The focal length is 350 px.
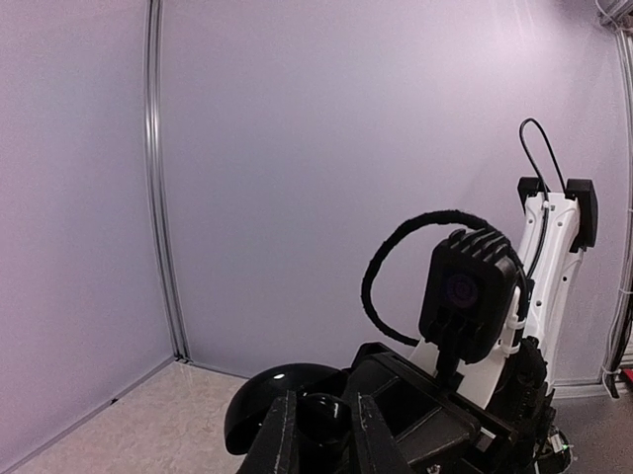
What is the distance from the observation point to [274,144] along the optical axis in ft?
2.226

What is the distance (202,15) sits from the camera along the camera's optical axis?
675 mm

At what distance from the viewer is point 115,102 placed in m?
0.652

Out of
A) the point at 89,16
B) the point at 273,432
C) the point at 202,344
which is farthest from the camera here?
the point at 202,344

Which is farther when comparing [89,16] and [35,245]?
[89,16]

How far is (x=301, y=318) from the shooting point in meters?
0.731

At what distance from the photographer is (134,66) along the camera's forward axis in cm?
68.6

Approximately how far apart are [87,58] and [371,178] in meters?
0.646

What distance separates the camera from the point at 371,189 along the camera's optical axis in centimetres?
63.1

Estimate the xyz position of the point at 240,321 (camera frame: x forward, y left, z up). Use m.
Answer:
(0.786, 0.180, -0.195)

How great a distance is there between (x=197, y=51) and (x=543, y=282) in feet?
2.623

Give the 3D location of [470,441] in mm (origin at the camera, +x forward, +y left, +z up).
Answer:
(127, -68, -91)

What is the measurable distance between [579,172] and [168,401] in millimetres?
908

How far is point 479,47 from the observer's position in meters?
0.512

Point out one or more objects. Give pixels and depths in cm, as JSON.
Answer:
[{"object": "glossy black charging case", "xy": [321, 420], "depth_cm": 9.0}]

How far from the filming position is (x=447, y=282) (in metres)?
0.135

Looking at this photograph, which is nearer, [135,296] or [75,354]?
[75,354]

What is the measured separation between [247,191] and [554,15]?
0.713 metres
